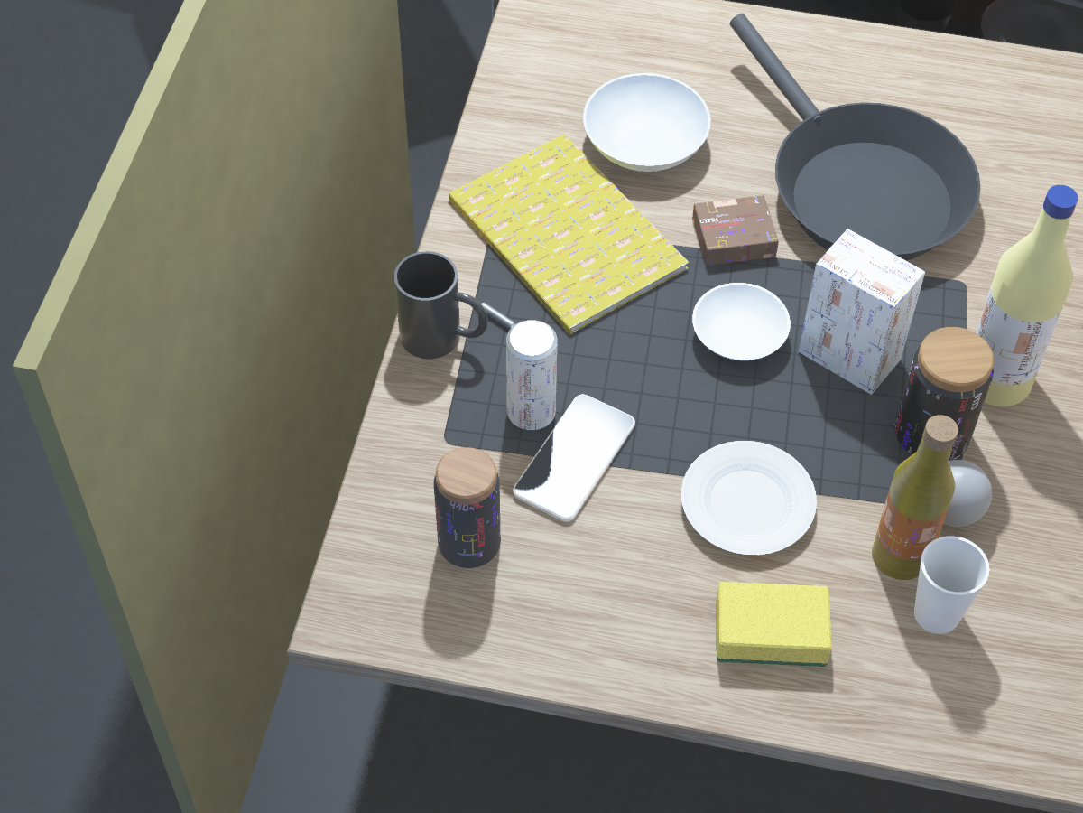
The jar at (467, 508) closer than 4 meters to the lens? Reply YES or NO. -> YES
Judging from the image, how far is the phone at (574, 458) from the jar at (467, 508), in m? -> The estimated distance from the jar at (467, 508) to the phone at (574, 458) is 0.20 meters.
How far away does the box at (735, 230) sit from the point where this was shot, in m? -> The z-distance from the camera to the box at (735, 230) is 2.12 meters.
For point (819, 12) and the phone at (574, 458), whose distance to the camera is larger? -> Of point (819, 12) and the phone at (574, 458), the more remote from the camera is point (819, 12).
Point (631, 284) is how far from the camera, in m? -> In camera coordinates, point (631, 284) has a depth of 2.10 meters.
How far off is point (979, 238) from whoever took this picture, in m? -> The photo places point (979, 238) at a depth of 2.16 meters.
From where this photo was taken, how far away is point (615, 549), in m? -> Looking through the camera, point (615, 549) is about 1.91 meters away.
Tell me the distance between the camera and point (1014, 310). (Unit: m) -> From the lens, point (1014, 310) is about 1.89 meters away.
